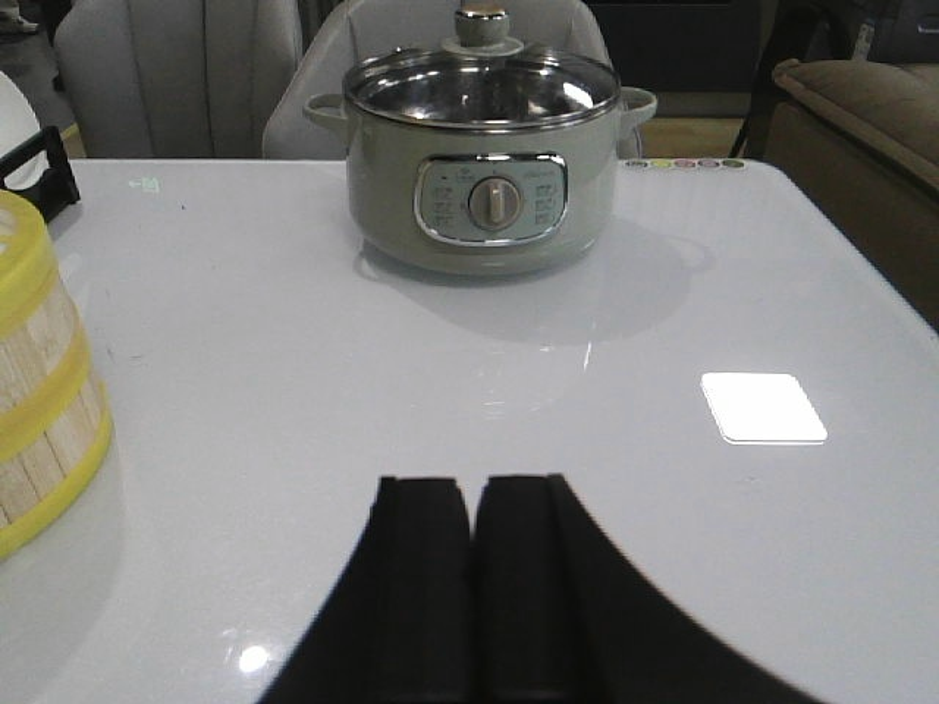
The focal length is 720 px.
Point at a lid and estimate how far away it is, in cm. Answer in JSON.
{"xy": [484, 84], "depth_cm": 60.6}
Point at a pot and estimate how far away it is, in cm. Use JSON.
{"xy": [480, 140], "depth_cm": 53.8}
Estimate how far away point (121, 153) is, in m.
1.480
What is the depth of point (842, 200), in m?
1.405
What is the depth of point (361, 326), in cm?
57.0
